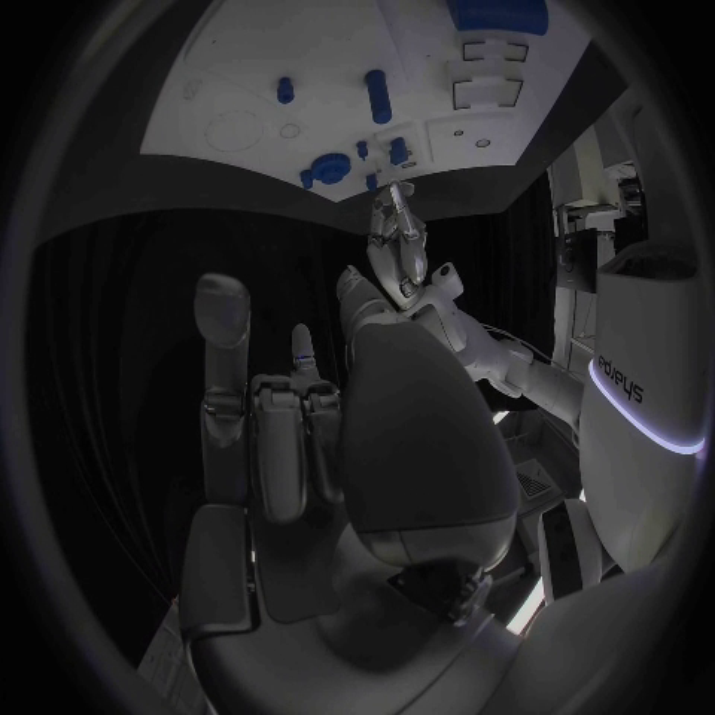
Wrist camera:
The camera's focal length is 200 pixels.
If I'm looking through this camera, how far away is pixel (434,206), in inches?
20.6 in

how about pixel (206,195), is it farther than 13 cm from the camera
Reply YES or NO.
YES

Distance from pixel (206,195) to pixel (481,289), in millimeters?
1503 mm

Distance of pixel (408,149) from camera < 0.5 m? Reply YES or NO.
YES

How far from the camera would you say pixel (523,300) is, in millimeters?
1092 mm

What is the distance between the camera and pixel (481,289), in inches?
47.1 in

